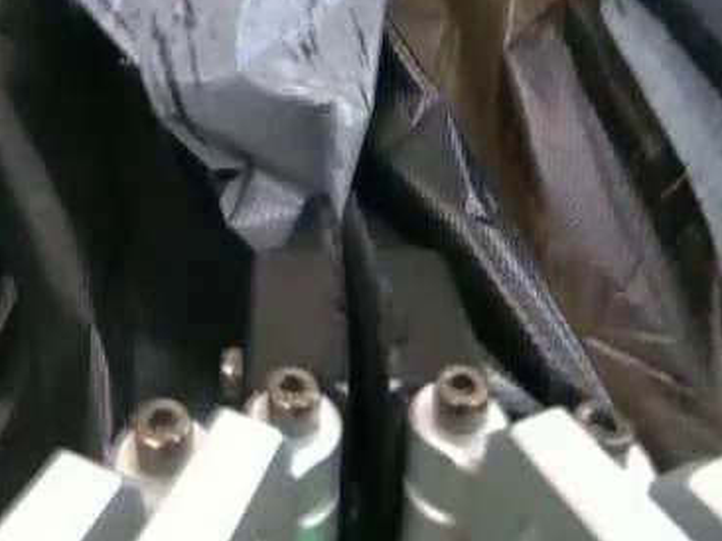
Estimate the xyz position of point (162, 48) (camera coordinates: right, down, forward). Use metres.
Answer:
(-0.039, -0.033, 0.122)

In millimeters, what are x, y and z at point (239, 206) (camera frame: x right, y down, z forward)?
(-25, -10, 129)

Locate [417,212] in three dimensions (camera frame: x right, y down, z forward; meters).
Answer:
(0.011, -0.009, 0.131)

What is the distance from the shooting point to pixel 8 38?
14.2cm

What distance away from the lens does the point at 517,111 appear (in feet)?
0.453

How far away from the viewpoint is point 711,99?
5.62 inches

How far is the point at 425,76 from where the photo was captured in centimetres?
13.8

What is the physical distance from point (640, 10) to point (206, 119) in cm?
9.1

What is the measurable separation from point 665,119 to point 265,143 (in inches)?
3.22

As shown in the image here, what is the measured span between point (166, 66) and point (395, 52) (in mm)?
48

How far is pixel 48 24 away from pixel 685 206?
144mm

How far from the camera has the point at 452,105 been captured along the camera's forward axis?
0.455 feet

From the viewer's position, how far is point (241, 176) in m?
0.129

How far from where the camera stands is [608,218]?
142mm

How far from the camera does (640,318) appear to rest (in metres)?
0.141

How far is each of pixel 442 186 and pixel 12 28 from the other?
0.104 m

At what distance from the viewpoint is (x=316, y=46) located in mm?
121
